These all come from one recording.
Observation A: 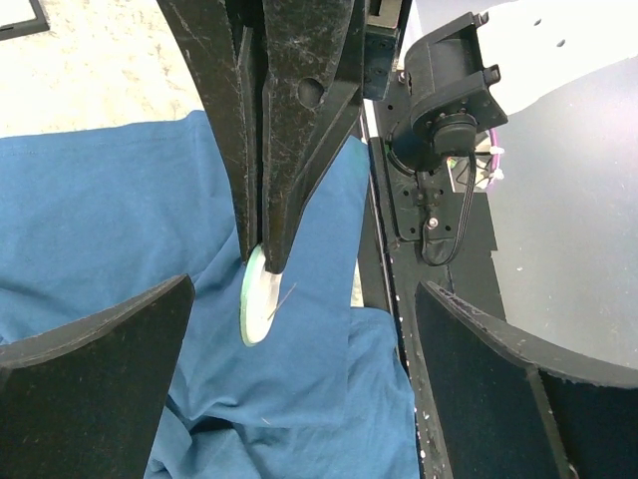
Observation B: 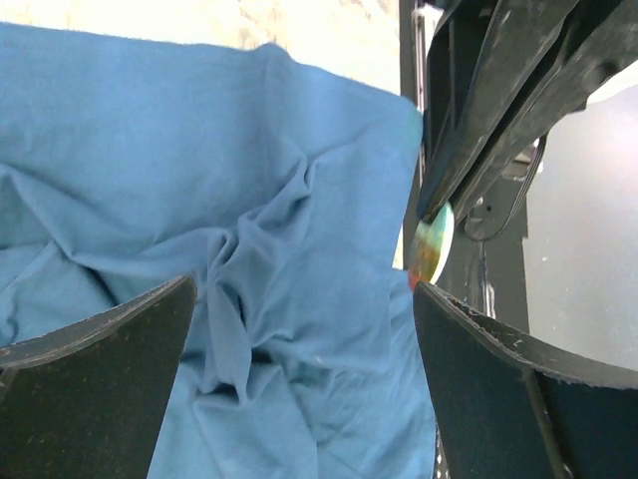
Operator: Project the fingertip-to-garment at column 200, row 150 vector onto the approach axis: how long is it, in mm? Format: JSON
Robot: {"result_mm": 192}
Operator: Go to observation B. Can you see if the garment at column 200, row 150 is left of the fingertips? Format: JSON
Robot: {"result": true}
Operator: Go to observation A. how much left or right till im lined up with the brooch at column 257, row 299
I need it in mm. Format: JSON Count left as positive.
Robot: {"left_mm": 16}
